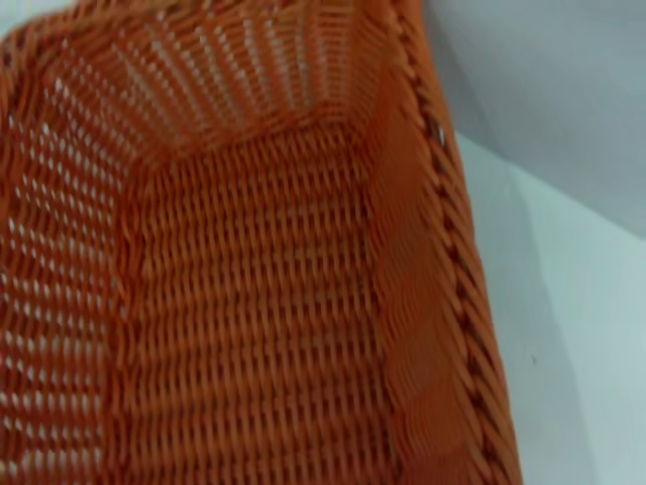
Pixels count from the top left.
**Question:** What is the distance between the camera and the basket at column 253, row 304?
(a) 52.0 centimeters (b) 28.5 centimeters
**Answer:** b

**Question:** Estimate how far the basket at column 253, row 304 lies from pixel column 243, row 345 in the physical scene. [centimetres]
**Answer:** 1.9 centimeters

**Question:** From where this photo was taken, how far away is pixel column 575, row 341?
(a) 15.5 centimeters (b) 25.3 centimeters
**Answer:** b

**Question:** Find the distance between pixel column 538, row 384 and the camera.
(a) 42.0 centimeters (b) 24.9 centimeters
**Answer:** b

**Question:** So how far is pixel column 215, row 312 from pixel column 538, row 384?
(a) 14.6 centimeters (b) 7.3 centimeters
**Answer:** a

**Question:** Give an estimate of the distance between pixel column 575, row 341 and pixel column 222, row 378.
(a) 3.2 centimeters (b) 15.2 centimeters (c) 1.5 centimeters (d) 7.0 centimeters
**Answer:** b

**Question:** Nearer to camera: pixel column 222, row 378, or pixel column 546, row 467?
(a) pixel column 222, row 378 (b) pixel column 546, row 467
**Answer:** b

